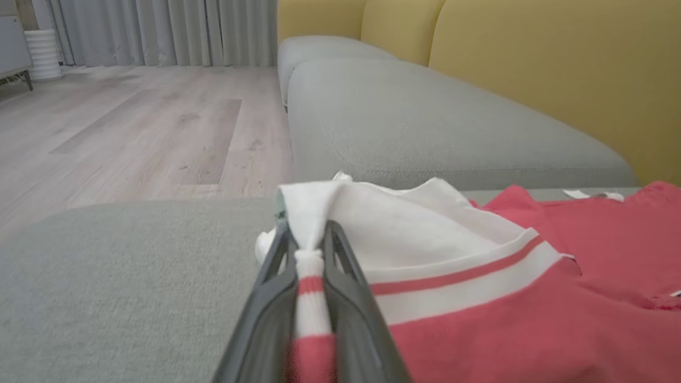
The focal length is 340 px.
Q1. Measure how far the surface at (163,260) and the surface at (186,270) are from each other.
A1. Measured point to point, the surface at (163,260) and the surface at (186,270) are 2.5cm apart.

Q2. Measure how far the surface at (168,123) and the surface at (14,40) are from each other.
A2. Measured point to point, the surface at (168,123) and the surface at (14,40) are 133.3cm apart.

Q3. Measure how far the surface at (575,23) and the surface at (602,223) are from each other.
A3. Measured point to point, the surface at (575,23) and the surface at (602,223) are 69.9cm apart.

Q4. Could you check if the surface at (575,23) is closer to the camera than 150cm? Reply YES or NO.
A4. YES

Q5. Does the surface at (186,270) sit beyond the 50cm mark from the camera? Reply YES or NO.
A5. NO

Q6. In this picture, how far from the camera is the surface at (369,312)?
A6. The z-distance from the camera to the surface at (369,312) is 7.1cm.

Q7. Is the surface at (14,40) or the surface at (602,223) the nearer one?
A7. Between the surface at (14,40) and the surface at (602,223), the one that comes first in depth is the surface at (602,223).

